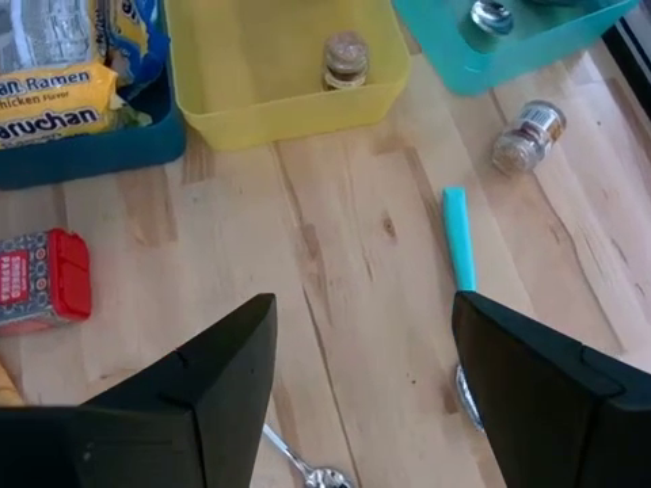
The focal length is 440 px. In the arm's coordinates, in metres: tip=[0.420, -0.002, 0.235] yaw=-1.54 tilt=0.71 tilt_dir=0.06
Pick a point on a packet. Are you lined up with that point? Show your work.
Packet: at (38, 106)
Going straight down, the gripper lands at: (354, 373)
Gap right in the image ≈ -0.206 m
Gap up in the image ≈ 0.158 m
Image right, in the arm's axes = (cos(yaw), sin(yaw)) = (cos(-1.54), sin(-1.54)) = (0.031, -1.000)
Image up, in the arm's axes = (-sin(yaw), cos(yaw)) = (1.000, 0.031)
Move = gap right × image right + gap up × image up = -0.206 × (0.031, -1.000) + 0.158 × (1.000, 0.031) = (0.152, 0.211) m
New position = tip + move = (0.420, -0.002) + (0.152, 0.211) = (0.572, 0.209) m
Length of the move = √(0.152² + 0.211²) = 0.260 m
Lined up (within 0.02 m)? 0.260 ≥ 0.02, so no
